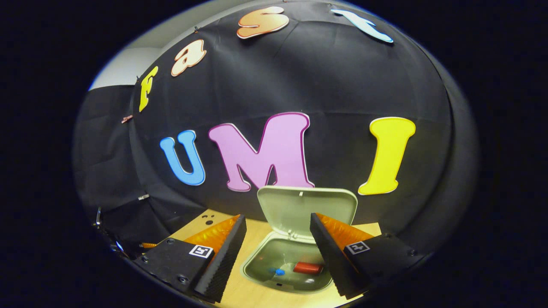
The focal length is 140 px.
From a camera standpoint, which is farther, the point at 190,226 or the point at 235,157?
the point at 190,226

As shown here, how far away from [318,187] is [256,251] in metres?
0.282

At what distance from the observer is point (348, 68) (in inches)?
9.37

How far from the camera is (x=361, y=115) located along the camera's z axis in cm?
28.3

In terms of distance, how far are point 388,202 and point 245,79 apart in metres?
0.687

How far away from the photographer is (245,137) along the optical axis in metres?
0.416

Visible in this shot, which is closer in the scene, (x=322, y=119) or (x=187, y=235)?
(x=322, y=119)

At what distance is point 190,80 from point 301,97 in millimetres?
428

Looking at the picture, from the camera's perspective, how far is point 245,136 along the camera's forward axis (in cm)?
41.5

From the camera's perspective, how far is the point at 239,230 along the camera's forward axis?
0.373ft

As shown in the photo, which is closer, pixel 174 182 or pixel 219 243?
pixel 219 243

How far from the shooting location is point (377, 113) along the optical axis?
263mm

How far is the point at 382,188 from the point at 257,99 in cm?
50.1

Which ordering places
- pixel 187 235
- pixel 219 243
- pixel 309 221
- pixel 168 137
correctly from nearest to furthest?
pixel 219 243 < pixel 309 221 < pixel 168 137 < pixel 187 235

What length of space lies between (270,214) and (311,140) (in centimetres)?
23.2

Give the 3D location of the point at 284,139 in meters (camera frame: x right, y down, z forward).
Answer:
(0.028, -0.062, 0.379)

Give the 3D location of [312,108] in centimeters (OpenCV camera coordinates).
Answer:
(9.5, -14.7, 32.2)

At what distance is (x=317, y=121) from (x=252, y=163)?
25.0cm

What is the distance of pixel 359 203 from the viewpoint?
1.327 ft

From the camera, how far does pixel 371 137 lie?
29.5 cm

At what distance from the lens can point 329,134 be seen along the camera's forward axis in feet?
1.100

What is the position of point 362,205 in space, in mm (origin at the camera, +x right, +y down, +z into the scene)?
(320, 193, 406)

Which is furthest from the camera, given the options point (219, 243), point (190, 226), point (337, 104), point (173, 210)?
point (173, 210)
